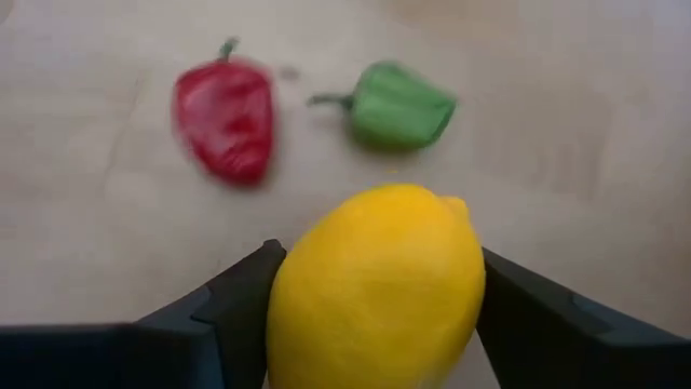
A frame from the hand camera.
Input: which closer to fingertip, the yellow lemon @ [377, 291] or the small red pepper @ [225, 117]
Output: The yellow lemon.
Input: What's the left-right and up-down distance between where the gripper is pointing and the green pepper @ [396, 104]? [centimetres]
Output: Right by 0.4 cm, then up by 4.5 cm.
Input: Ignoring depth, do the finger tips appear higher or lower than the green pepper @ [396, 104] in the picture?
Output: Lower.
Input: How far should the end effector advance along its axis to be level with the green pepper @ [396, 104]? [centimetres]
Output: 1.0 cm.
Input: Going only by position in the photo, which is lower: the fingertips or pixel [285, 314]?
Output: Pixel [285, 314].
